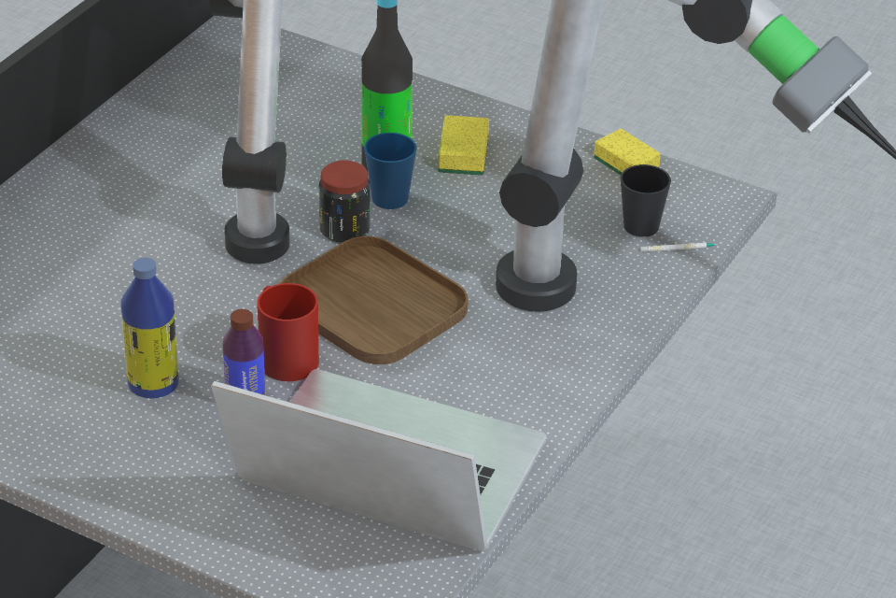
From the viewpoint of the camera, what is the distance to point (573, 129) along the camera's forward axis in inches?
122.69

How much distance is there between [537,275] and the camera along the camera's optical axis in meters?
3.263

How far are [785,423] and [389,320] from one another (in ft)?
4.655

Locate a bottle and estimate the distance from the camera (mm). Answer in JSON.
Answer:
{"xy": [149, 334], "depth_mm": 3046}

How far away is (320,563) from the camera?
2.878 metres

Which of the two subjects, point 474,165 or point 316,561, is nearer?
point 316,561

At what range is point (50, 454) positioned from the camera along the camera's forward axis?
3.024 meters

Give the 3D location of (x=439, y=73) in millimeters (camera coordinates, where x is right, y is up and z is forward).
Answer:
(-21, 524, 5388)

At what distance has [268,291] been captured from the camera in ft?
10.290

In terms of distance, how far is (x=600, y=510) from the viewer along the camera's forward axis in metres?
4.251

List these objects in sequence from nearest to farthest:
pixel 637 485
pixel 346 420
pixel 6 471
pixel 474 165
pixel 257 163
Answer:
pixel 346 420 < pixel 6 471 < pixel 257 163 < pixel 474 165 < pixel 637 485

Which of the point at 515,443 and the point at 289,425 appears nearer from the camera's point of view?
the point at 289,425

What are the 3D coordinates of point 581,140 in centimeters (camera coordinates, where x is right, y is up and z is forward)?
(20.8, 24.7, 361.3)

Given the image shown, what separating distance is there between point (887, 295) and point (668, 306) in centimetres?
158.7

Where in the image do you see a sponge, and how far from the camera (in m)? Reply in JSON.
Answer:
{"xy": [624, 151], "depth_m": 3.535}

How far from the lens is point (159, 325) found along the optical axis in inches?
119.80

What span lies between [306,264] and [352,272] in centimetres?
6.7

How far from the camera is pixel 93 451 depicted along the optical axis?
119.29 inches

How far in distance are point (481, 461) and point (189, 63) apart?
1063 millimetres
